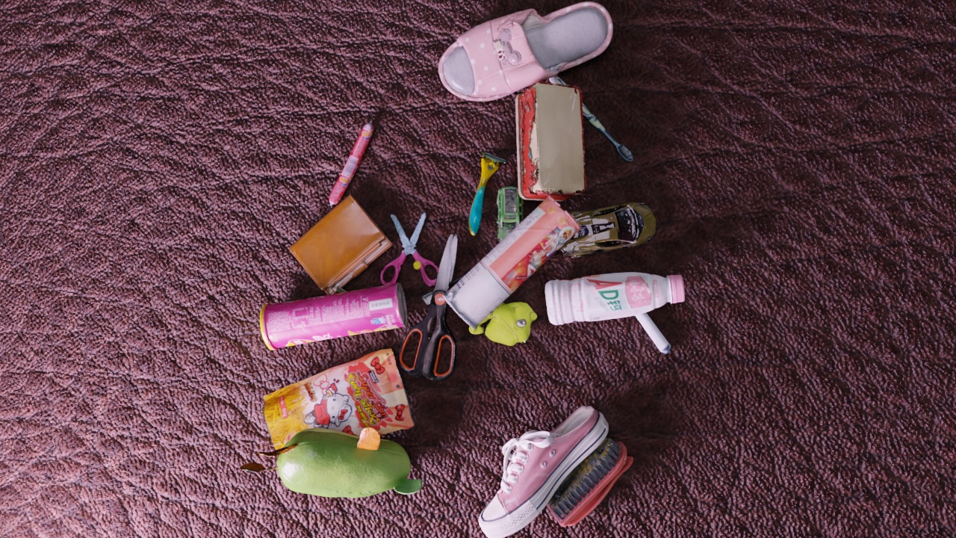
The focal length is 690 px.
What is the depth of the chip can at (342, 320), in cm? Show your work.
Opposite edges: (260, 327), (405, 302)
Physical span parallel to the image plane: about 22.4 cm
Span in pixels = sqrt((405 - 260)^2 + (327 - 302)^2) = 147 px
Distance from the camera = focal length * physical span / span in pixels = 690 * 22.4 / 147 = 105.1 cm
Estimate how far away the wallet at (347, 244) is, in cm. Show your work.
Opposite edges: (308, 274), (372, 220)
Physical span parallel to the image plane: about 13.1 cm
Span in pixels = sqrt((372 - 308)^2 + (274 - 220)^2) = 84 px
Distance from the camera = focal length * physical span / span in pixels = 690 * 13.1 / 84 = 107.6 cm
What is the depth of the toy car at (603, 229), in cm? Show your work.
Opposite edges: (561, 248), (655, 231)
Physical span parallel to the image plane: about 14.5 cm
Span in pixels = sqrt((655 - 561)^2 + (248 - 231)^2) = 96 px
Distance from the camera = focal length * physical span / span in pixels = 690 * 14.5 / 96 = 104.2 cm
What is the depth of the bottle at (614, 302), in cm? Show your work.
Opposite edges: (546, 303), (683, 287)
Physical span parallel to the image plane: about 20.4 cm
Span in pixels = sqrt((683 - 546)^2 + (303 - 287)^2) = 138 px
Distance from the camera = focal length * physical span / span in pixels = 690 * 20.4 / 138 = 102.0 cm
